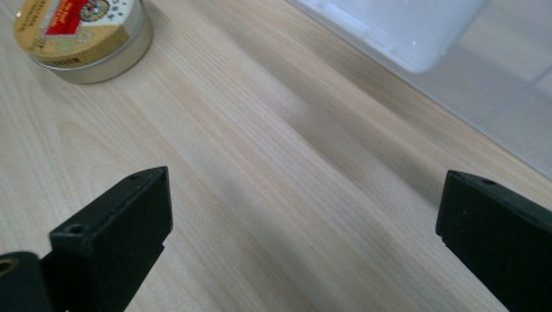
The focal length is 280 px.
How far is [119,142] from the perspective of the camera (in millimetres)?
151

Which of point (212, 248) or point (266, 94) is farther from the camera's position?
point (266, 94)

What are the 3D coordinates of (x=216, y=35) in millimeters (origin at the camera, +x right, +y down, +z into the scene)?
(-36, -76, 176)

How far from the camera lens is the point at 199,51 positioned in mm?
172

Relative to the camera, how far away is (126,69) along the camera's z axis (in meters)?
0.169

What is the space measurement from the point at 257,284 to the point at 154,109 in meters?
0.107

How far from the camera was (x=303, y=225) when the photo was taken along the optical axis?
12.7 cm

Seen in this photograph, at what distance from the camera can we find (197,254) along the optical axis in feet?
0.413

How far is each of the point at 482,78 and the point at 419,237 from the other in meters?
0.094

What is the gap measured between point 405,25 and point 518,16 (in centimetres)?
12.9

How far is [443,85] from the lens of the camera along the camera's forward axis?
0.149 meters

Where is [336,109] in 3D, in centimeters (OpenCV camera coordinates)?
(3.3, -2.5, 14.9)

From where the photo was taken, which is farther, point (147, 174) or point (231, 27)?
point (231, 27)

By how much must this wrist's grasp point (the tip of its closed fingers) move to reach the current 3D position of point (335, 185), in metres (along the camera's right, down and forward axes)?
(0.019, 0.005, 0.021)

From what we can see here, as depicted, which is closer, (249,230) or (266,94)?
(249,230)

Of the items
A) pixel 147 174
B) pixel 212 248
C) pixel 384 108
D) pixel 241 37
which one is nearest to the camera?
pixel 147 174

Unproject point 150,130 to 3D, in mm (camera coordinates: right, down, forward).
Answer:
(-67, -14, 153)

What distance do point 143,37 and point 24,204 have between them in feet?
0.364

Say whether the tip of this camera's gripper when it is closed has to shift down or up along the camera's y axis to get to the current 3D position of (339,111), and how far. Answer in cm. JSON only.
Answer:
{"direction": "up", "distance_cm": 3.2}

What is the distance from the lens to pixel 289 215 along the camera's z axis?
13.0 centimetres

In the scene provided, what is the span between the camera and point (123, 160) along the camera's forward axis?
147 mm

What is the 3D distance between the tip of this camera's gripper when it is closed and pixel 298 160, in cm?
2.8

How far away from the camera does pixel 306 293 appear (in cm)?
11.7

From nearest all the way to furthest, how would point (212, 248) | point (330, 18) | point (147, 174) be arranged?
point (147, 174) < point (330, 18) < point (212, 248)

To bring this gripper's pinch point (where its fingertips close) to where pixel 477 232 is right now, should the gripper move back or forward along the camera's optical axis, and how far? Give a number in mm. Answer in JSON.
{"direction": "back", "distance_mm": 37}

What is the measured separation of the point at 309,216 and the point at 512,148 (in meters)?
0.102

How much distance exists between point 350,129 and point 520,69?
0.098m
